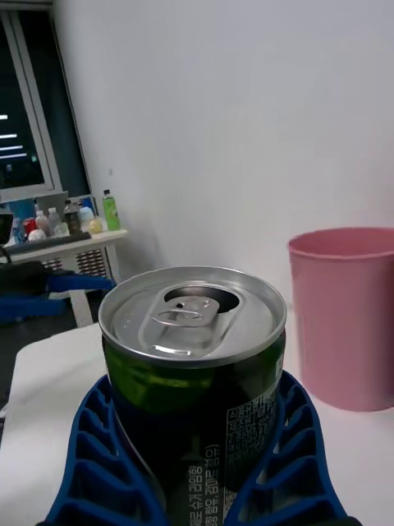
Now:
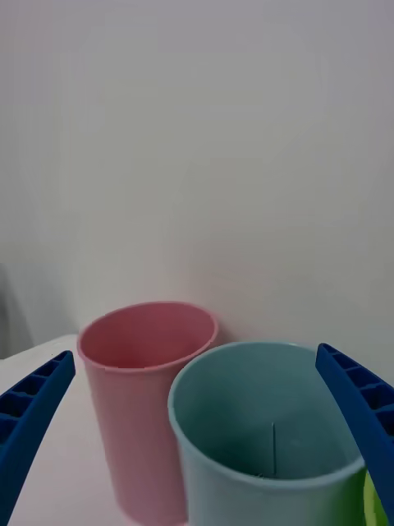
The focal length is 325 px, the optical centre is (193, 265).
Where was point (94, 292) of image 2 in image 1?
[258, 242]
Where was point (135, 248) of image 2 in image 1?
[312, 190]
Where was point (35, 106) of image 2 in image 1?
[209, 82]
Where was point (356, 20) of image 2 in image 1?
out of view
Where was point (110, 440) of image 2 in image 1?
[314, 330]
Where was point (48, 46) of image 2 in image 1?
[230, 24]
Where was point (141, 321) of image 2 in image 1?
[328, 246]
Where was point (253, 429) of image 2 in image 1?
out of view
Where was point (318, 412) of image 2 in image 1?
out of view
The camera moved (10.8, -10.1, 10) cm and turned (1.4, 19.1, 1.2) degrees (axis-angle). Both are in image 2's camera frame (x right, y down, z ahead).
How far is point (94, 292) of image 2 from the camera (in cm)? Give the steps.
Same point in image 1: (258, 242)
Lens distortion: small
Corrected for the turn = (258, 242) rotated by (-1.4, -19.1, -1.2) degrees = (148, 250)
Parallax in x = 148 − 94 = 54 px
Pixels from centre = 148 − 193 = -45 px
Depth = (focal length × move right − pixels from centre × move ahead) ÷ parallax = (325 × 10.8 − (-45) × 10) ÷ 54 = (3510 − (-450)) ÷ 54 = 3960 ÷ 54 = 73.3 cm
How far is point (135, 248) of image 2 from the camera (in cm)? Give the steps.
Same point in image 1: (312, 190)
Lens distortion: small
Corrected for the turn = (312, 190) rotated by (-1.4, -19.1, -1.2) degrees = (197, 201)
Parallax in x = 197 − 135 = 62 px
Pixels from centre = 197 − 193 = 4 px
Depth = (focal length × move right − pixels from centre × move ahead) ÷ parallax = (325 × 10.8 − 4 × 10) ÷ 62 = (3510 − 40) ÷ 62 = 3470 ÷ 62 = 56.0 cm
